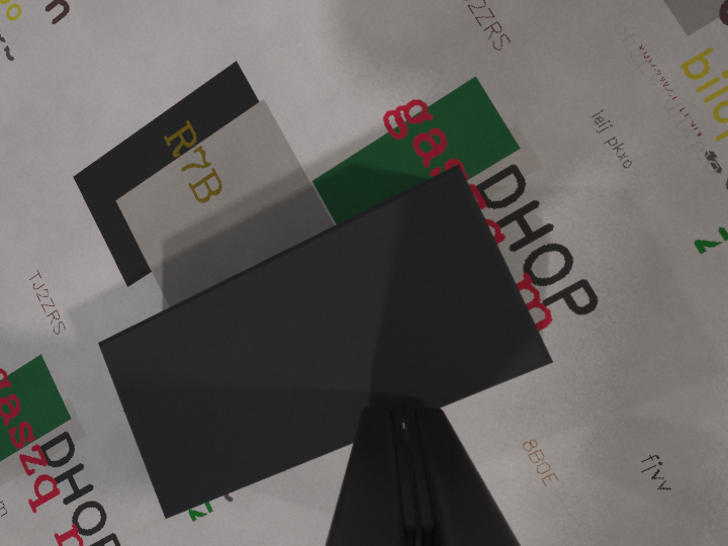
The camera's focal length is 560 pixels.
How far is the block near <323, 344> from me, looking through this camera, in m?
0.137
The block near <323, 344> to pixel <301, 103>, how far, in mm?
79
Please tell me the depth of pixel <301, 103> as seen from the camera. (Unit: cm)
17.3
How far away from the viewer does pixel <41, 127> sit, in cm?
19.5
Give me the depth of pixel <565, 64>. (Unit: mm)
156
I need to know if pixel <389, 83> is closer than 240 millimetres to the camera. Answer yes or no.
yes
